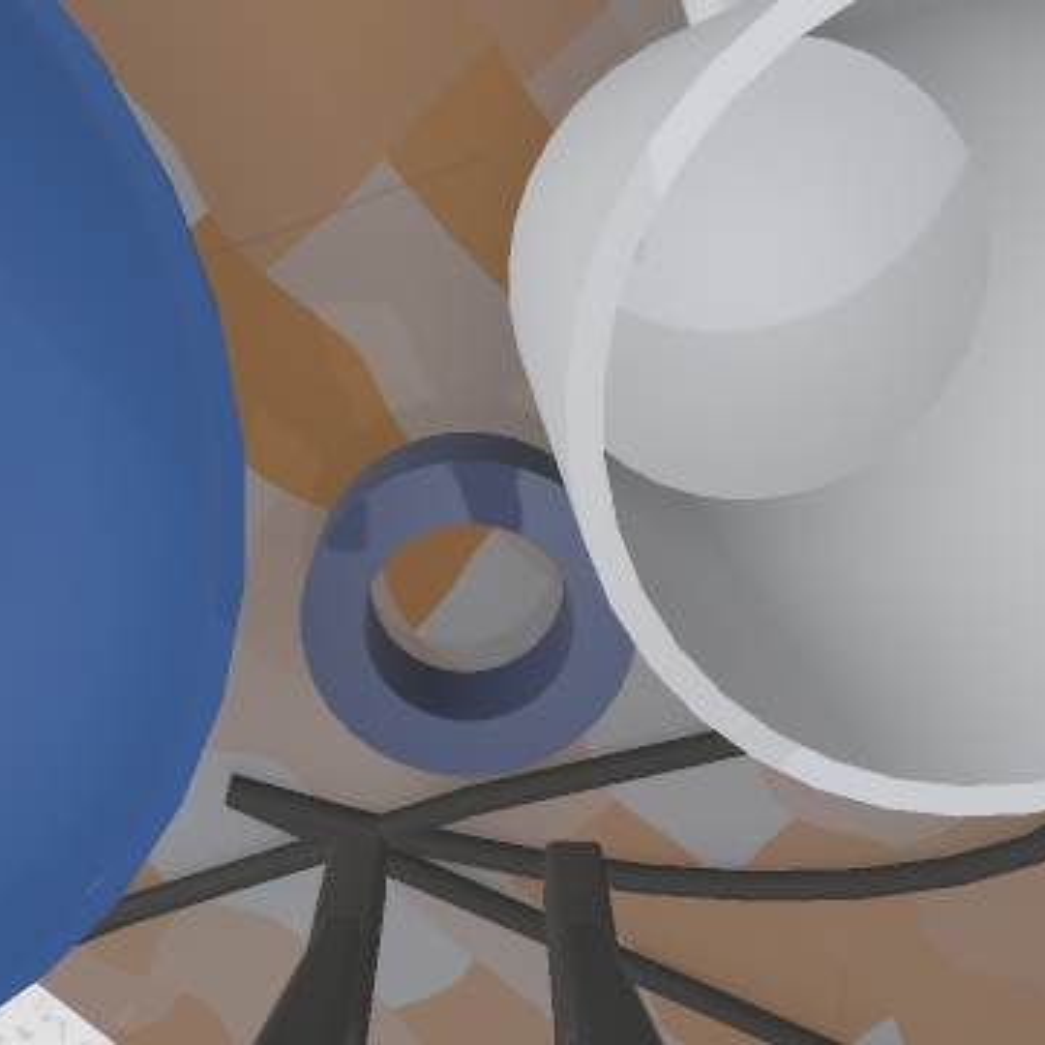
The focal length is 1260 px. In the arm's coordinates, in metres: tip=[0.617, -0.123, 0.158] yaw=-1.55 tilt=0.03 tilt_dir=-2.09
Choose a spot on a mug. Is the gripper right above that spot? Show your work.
Mug: pixel (973, 378)
Going straight down, the gripper lands at: (457, 594)
Gap right in the picture ≈ 0.077 m
Gap up in the picture ≈ 0.039 m
Picture right, in the arm's axes = (cos(yaw), sin(yaw)) = (cos(-1.55), sin(-1.55)) = (0.021, -1.000)
Picture up, in the arm's axes = (-sin(yaw), cos(yaw)) = (1.000, 0.021)
Move = gap right × picture right + gap up × picture up = 0.077 × (0.021, -1.000) + 0.039 × (1.000, 0.021) = (0.041, -0.076) m
New position = tip + move = (0.617, -0.123) + (0.041, -0.076) = (0.658, -0.199) m
Length of the move = √(0.041² + (-0.076)²) = 0.086 m
Lined up (within 0.02 m)? 0.086 ≥ 0.02, so no
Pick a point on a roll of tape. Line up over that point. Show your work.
Roll of tape: pixel (419, 692)
Going straight down, the gripper lands at: (457, 594)
Gap right in the picture ≈ -0.006 m
Gap up in the picture ≈ -0.012 m
Picture right, in the arm's axes = (cos(yaw), sin(yaw)) = (cos(-1.55), sin(-1.55)) = (0.021, -1.000)
Picture up, in the arm's axes = (-sin(yaw), cos(yaw)) = (1.000, 0.021)
Move = gap right × picture right + gap up × picture up = -0.006 × (0.021, -1.000) + (-0.012) × (1.000, 0.021) = (-0.012, 0.006) m
New position = tip + move = (0.617, -0.123) + (-0.012, 0.006) = (0.605, -0.117) m
Length of the move = √((-0.012)² + 0.006²) = 0.013 m
Lined up before moving (within 0.02 m)? 0.013 < 0.02, so yes
